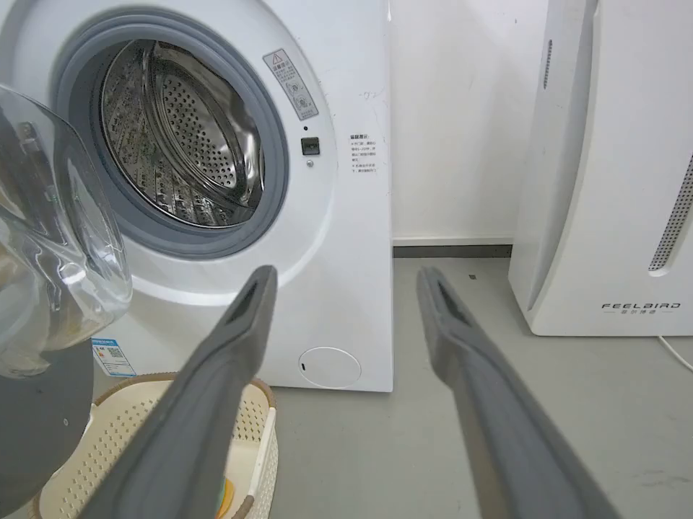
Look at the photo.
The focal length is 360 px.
how far away is the surface at column 388, row 300 from the camera in this shot Answer: 55 cm
Which would the camera see as farther away: the surface at column 543, row 299 or the surface at column 299, row 19? Answer: the surface at column 543, row 299
How far is the surface at column 447, row 194 from me, looking through this camera? Answer: 98 cm
